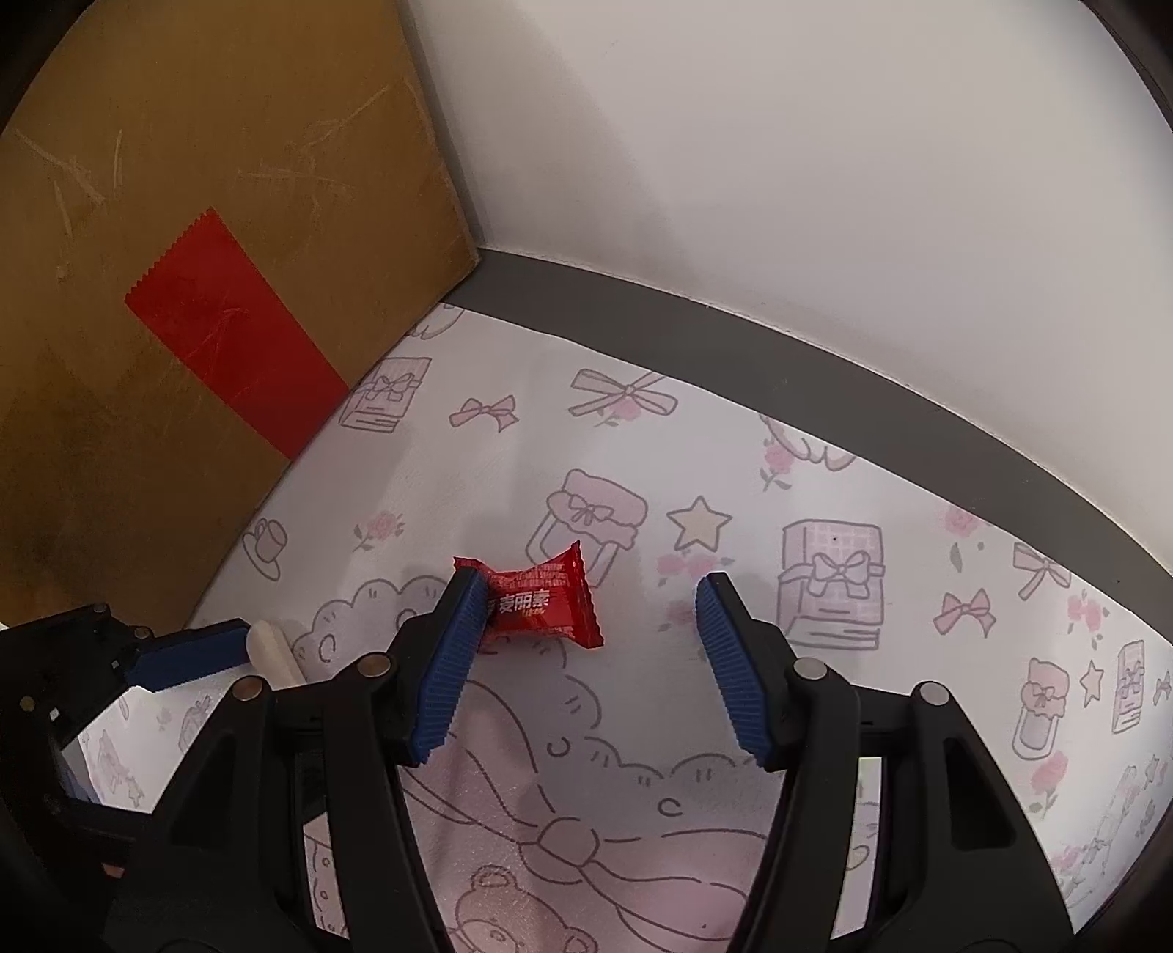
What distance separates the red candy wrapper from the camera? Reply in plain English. I'd estimate 11.6 centimeters.
